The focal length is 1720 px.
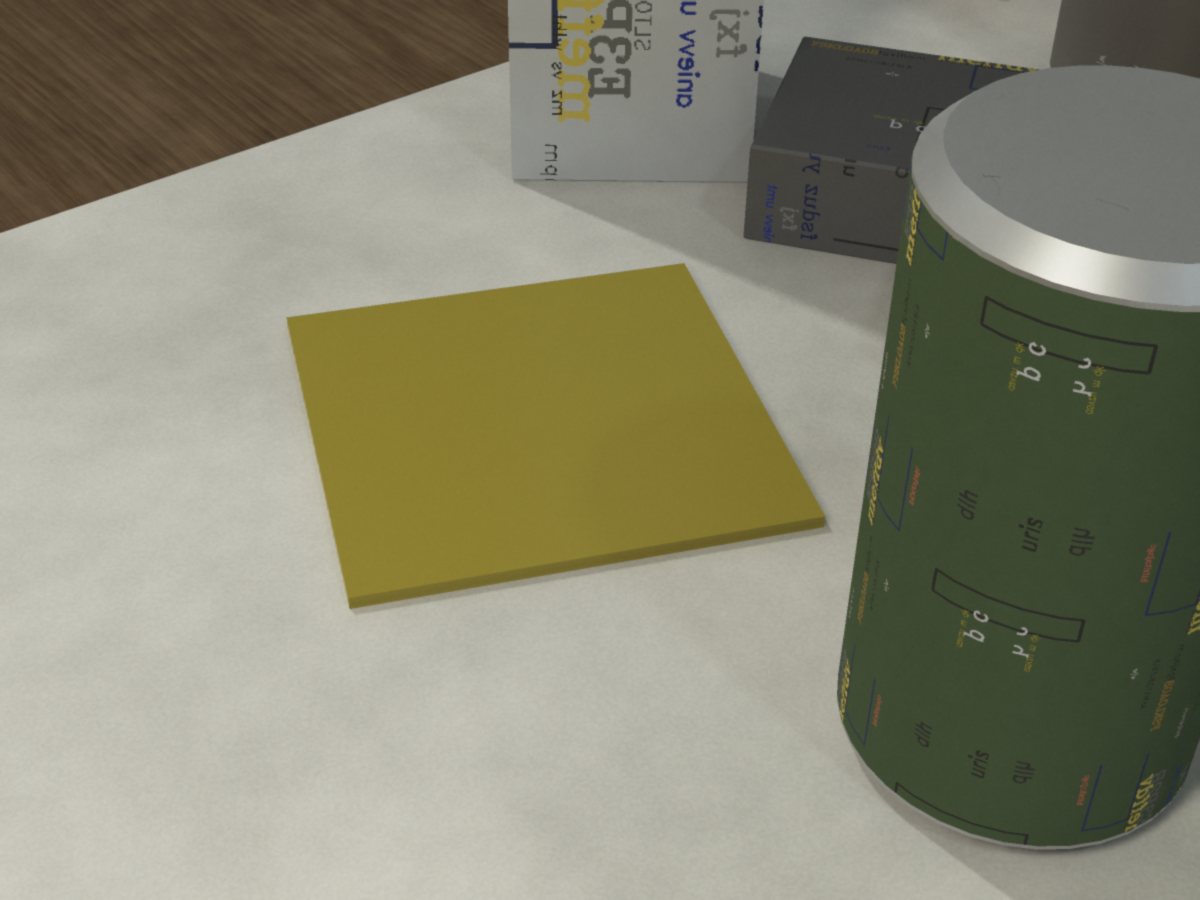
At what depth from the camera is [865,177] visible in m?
0.439

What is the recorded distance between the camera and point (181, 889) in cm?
29.6

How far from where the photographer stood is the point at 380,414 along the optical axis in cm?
39.5

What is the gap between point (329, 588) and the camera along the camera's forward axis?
35.5 cm

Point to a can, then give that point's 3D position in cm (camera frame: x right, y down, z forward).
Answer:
[1037,467], at (6.4, 0.3, 25.1)

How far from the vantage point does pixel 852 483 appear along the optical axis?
0.383 meters

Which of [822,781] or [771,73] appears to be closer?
[822,781]

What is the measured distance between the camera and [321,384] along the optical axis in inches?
15.89

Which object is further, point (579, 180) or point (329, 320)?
point (579, 180)

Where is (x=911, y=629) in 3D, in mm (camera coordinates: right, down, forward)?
(52, 30, 285)

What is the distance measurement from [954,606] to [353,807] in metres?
0.114

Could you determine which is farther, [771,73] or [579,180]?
[771,73]

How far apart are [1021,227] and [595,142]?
0.829 ft

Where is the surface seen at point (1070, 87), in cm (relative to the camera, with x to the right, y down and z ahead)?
(7.3, -5.6, 26.8)

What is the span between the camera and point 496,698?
33.2cm

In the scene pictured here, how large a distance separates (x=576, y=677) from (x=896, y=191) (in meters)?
0.171

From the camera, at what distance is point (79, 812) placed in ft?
1.014

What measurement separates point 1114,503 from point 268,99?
1.739 metres
